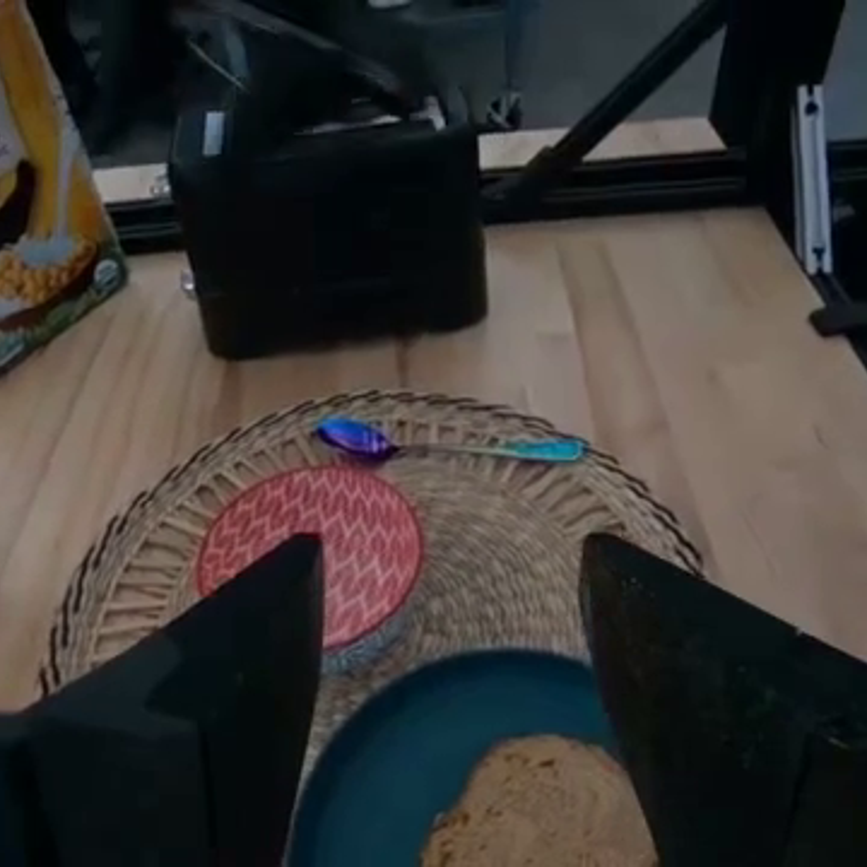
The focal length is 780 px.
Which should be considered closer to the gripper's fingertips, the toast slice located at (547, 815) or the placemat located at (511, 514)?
toast slice
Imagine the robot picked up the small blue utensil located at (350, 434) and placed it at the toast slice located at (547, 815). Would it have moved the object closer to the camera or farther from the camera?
closer
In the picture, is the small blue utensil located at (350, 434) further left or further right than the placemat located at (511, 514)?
left
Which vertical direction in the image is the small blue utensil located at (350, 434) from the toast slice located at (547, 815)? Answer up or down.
up
